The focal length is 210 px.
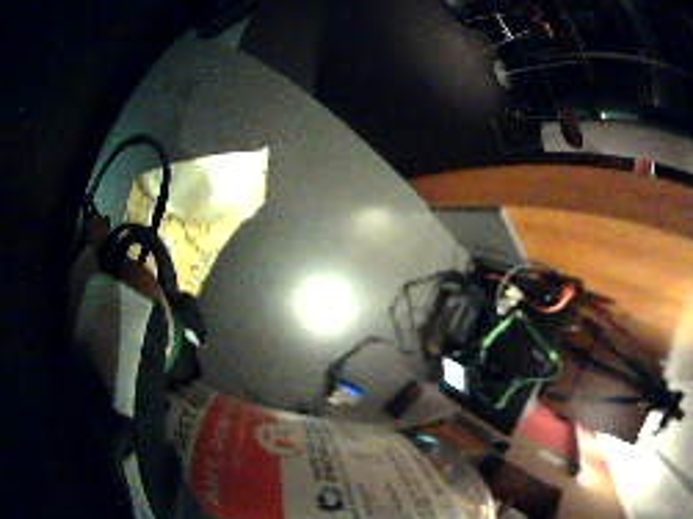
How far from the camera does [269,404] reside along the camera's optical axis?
41.6cm

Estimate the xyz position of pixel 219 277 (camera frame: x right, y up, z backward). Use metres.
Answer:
(-0.228, -0.024, -0.352)

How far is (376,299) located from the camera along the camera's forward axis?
49.5cm

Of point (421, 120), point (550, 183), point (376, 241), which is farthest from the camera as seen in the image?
point (421, 120)

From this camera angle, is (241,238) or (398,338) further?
(398,338)

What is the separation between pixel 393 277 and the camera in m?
0.503

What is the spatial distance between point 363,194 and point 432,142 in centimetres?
108.7

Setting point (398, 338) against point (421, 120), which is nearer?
point (398, 338)

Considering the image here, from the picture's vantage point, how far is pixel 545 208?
9.87 inches

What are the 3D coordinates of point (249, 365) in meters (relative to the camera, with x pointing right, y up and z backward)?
(-0.213, -0.208, -0.392)

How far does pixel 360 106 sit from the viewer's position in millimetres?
1194

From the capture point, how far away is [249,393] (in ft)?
1.299

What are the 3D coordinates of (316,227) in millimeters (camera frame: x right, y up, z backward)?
(-59, 60, -407)

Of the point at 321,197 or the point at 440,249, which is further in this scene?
the point at 440,249

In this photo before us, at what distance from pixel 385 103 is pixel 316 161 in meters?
1.156

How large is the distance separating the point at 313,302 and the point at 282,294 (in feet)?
0.212

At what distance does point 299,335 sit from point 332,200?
281 millimetres

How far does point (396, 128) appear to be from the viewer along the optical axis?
1.210 metres

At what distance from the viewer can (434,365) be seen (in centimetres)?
63.4

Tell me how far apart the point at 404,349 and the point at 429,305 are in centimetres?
15.4

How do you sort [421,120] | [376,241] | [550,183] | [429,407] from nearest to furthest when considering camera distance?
[550,183] < [376,241] < [429,407] < [421,120]

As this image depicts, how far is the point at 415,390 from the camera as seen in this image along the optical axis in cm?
59.8

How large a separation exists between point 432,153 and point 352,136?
1039 mm
